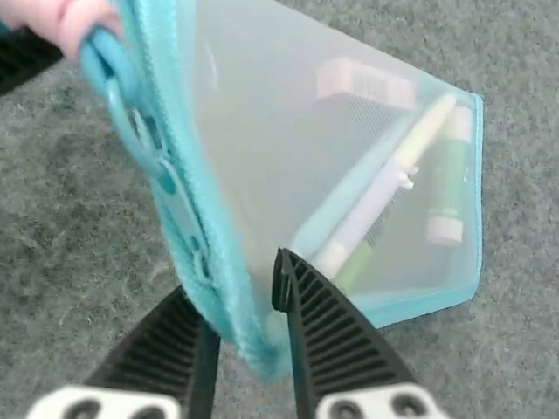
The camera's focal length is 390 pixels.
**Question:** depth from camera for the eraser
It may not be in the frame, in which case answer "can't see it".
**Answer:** 22.7cm

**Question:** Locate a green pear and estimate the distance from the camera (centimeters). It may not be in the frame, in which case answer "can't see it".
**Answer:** can't see it

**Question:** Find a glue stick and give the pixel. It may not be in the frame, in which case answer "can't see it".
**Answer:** (x=450, y=188)

